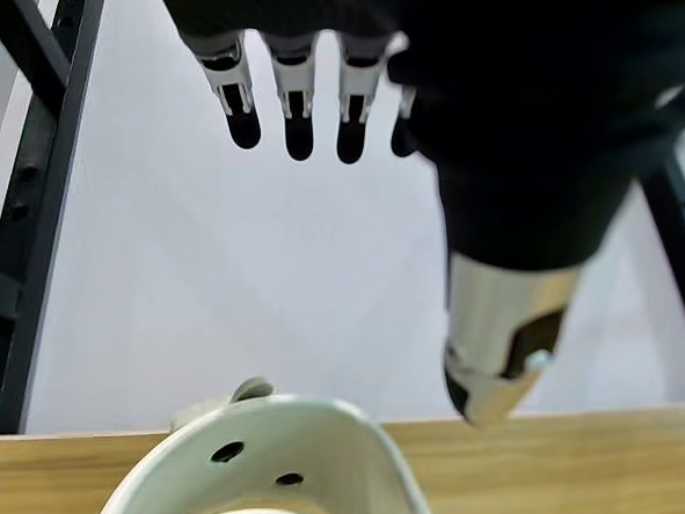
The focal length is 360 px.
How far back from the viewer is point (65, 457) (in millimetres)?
133

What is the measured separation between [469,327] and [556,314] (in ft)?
0.059

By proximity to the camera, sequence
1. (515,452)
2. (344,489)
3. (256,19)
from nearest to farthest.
(256,19) < (344,489) < (515,452)

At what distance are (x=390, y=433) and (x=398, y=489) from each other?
18 mm

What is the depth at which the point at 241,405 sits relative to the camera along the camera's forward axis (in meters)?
0.107

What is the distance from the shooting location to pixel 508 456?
0.439 feet

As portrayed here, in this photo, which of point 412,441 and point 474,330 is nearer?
point 474,330

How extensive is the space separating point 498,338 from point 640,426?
4.91 inches

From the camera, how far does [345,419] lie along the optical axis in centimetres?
11.4

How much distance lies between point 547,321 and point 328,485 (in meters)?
0.084

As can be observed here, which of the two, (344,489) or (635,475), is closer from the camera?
(344,489)

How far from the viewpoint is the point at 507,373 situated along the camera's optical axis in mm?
84

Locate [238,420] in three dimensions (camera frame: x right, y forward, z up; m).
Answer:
(-0.031, 0.107, -0.049)

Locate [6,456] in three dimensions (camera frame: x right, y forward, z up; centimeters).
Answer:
(-12.2, 13.3, -7.3)

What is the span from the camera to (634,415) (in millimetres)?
145

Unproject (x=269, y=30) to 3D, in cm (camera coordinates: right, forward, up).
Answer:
(-1.3, 6.8, 4.1)

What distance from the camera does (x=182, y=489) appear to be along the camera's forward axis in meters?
0.106

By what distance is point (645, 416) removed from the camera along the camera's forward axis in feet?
0.477

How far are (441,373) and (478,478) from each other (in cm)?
12.9

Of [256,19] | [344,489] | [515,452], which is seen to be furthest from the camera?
[515,452]

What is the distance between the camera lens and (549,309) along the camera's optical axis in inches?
2.84

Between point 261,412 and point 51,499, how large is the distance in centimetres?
8.9
